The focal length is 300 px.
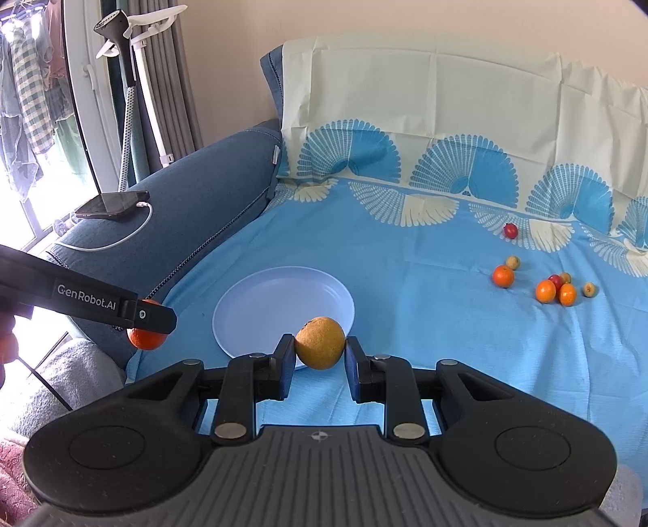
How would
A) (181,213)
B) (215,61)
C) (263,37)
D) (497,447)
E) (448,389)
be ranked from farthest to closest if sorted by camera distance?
1. (215,61)
2. (263,37)
3. (181,213)
4. (448,389)
5. (497,447)

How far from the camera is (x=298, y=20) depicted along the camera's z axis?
2.180ft

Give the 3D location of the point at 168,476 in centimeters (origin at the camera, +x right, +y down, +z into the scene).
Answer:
(-2.7, 3.6, 4.0)

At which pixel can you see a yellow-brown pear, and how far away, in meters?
(320, 343), 0.126 meters

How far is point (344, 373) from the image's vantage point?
34.9cm

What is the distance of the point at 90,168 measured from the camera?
0.877 metres

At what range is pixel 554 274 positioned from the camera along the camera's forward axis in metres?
0.408

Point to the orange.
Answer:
(147, 339)

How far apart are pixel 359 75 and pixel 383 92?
70mm

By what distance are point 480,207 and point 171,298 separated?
66.7cm

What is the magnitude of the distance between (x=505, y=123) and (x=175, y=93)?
104.4 centimetres

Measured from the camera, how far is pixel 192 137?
101.9cm

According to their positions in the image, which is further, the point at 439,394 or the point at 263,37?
the point at 263,37

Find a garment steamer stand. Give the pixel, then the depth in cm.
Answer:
(130, 101), 65.1 cm

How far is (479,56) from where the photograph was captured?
1.592ft

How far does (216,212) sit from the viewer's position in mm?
558

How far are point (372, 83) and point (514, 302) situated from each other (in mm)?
558

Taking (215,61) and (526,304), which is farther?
(215,61)

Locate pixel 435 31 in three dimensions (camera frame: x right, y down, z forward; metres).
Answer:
(0.264, -0.555, 0.496)

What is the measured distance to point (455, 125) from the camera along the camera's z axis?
23.04 inches
